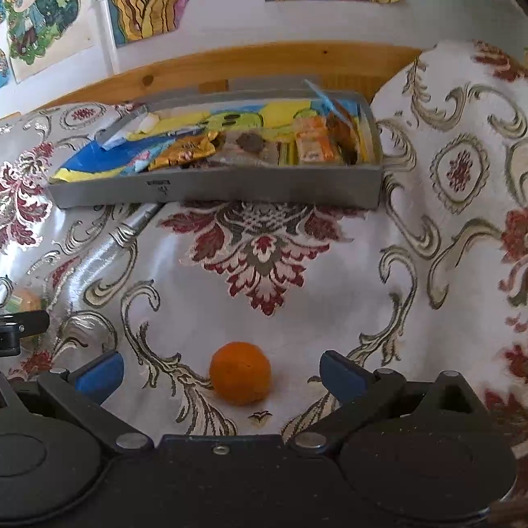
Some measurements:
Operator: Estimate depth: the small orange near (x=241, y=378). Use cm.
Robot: 17 cm
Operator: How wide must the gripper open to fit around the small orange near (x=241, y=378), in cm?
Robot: 4 cm
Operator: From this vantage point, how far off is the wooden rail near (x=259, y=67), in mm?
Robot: 371 mm
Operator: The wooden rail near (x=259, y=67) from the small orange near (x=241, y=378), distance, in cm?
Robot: 43 cm
